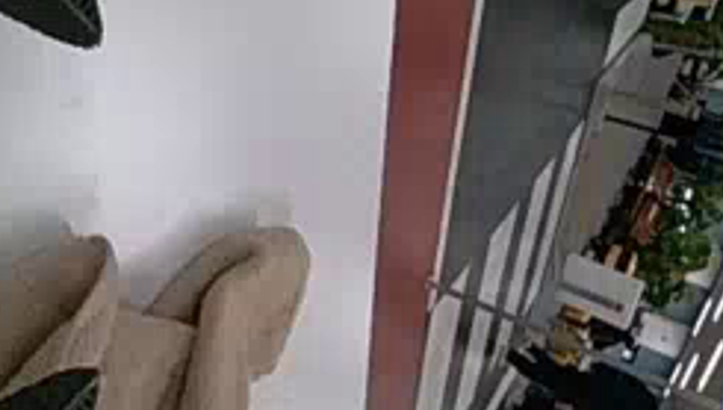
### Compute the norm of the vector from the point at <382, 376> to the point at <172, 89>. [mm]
3352mm

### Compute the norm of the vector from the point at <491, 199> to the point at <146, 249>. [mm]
4051mm

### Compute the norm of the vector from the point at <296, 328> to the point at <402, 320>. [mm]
3027mm

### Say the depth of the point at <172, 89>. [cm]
32.2cm

